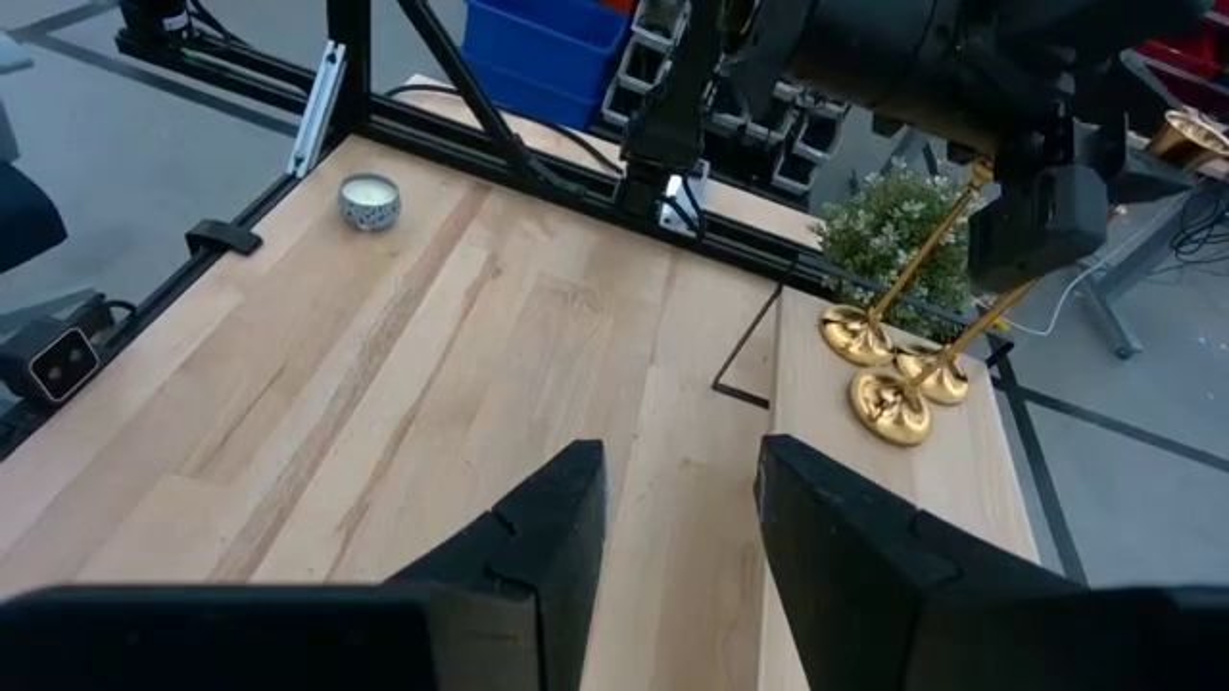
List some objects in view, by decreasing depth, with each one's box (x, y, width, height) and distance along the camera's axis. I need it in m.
blue plastic bin: [465, 56, 134, 73]; 2.354 m
blue plastic bin: [463, 0, 167, 100]; 2.180 m
wooden board: [399, 75, 417, 173]; 0.883 m
small patterned bowl: [338, 173, 63, 59]; 0.637 m
green potted plant: [814, 161, 163, 181]; 0.616 m
black metal bracket: [184, 219, 79, 36]; 0.588 m
wooden board: [0, 138, 772, 551]; 0.579 m
black metal bracket: [983, 332, 33, 37]; 0.560 m
gold candlestick: [818, 161, 175, 206]; 0.507 m
gold candlestick: [851, 282, 182, 165]; 0.458 m
wooden board: [760, 290, 277, 401]; 0.449 m

